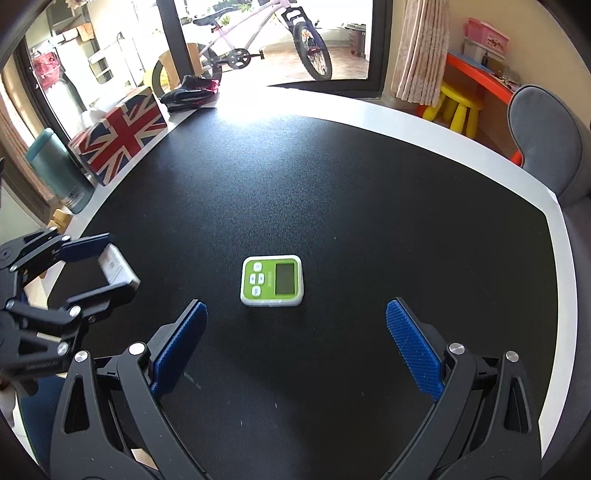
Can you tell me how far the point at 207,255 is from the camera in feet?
0.640

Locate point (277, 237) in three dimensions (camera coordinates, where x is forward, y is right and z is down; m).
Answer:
(0.199, -0.015, -0.002)

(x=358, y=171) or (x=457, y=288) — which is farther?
(x=358, y=171)

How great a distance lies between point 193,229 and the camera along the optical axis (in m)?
0.212

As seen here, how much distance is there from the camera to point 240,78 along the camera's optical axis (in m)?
1.185

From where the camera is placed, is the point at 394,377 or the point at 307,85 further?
the point at 307,85

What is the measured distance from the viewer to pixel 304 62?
103.6 cm

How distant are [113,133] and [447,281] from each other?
478 millimetres

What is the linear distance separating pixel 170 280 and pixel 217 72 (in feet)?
4.862

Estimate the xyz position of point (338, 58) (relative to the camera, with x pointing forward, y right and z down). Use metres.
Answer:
(1.648, 0.418, -1.743)

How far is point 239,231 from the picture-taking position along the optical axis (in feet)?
0.674

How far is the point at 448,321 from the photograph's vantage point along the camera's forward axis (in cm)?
14.6

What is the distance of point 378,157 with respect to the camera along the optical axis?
24.5 cm

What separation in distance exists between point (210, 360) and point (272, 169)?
20.0cm

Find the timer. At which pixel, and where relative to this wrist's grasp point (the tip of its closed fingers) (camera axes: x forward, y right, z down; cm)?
(272, 280), offset (4.2, -1.8, -0.5)

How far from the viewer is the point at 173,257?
0.646ft

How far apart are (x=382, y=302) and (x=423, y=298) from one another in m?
0.036

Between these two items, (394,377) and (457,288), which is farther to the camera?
(457,288)
